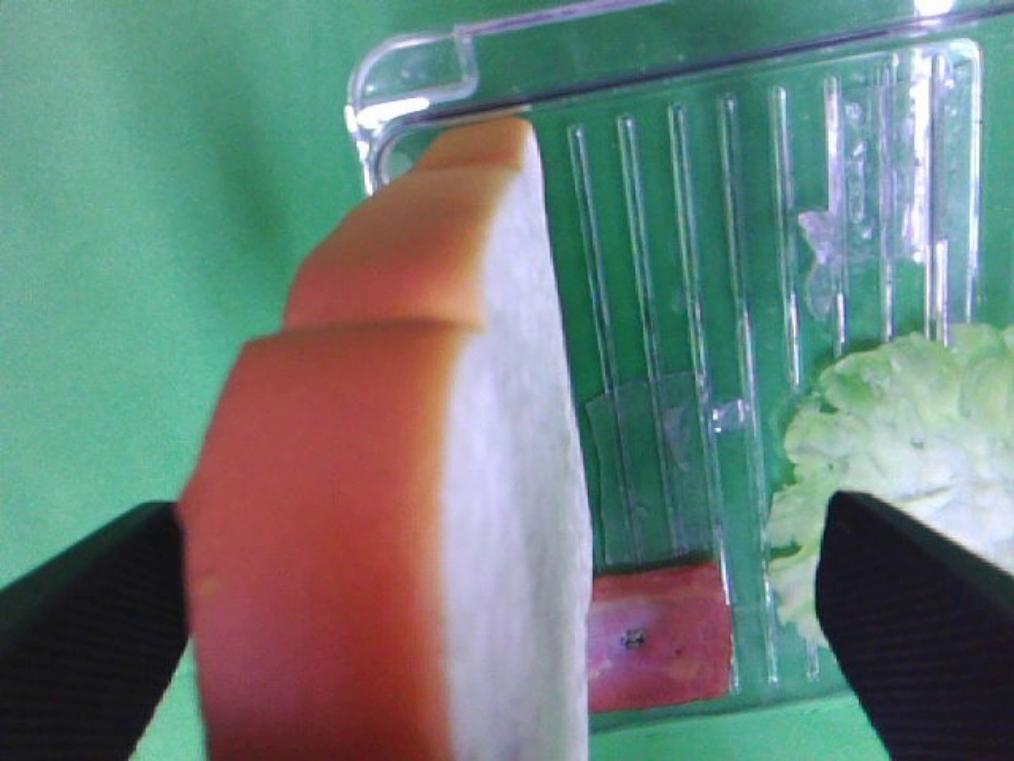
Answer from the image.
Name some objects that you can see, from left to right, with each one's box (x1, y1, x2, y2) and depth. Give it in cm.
- clear plastic container: [347, 0, 1014, 718]; 17.7 cm
- red rectangular block: [588, 563, 732, 712]; 21.2 cm
- pale green lettuce: [767, 325, 1014, 645]; 19.3 cm

